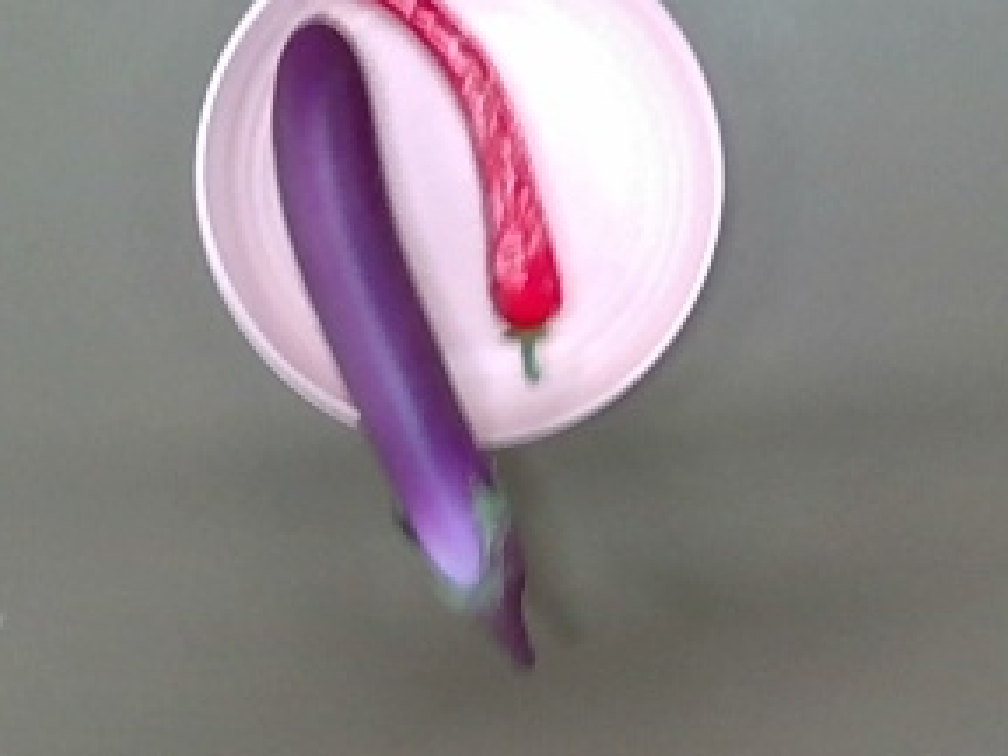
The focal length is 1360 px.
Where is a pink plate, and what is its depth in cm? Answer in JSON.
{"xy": [614, 96], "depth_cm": 52.0}
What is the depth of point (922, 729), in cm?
57.6
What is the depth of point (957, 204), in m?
0.530
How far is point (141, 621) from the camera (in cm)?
57.4
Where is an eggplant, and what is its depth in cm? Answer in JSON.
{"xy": [341, 225], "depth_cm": 47.9}
